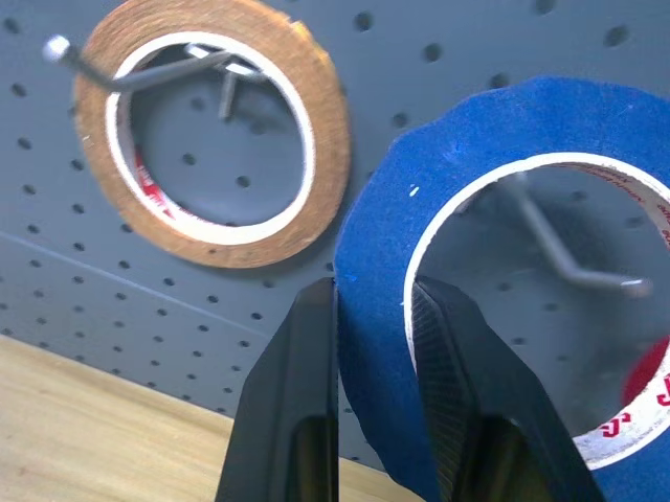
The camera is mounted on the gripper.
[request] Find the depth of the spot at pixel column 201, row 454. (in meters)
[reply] Around 0.255 m.
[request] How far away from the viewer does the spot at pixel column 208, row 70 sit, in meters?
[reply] 0.143 m, roughly.
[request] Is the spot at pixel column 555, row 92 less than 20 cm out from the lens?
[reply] Yes.
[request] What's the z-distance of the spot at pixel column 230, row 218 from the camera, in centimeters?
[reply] Its depth is about 17.7 cm.
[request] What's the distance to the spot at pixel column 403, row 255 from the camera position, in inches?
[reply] 3.8 in, roughly.
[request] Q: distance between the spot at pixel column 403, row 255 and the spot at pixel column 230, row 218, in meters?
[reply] Roughly 0.101 m in a straight line.
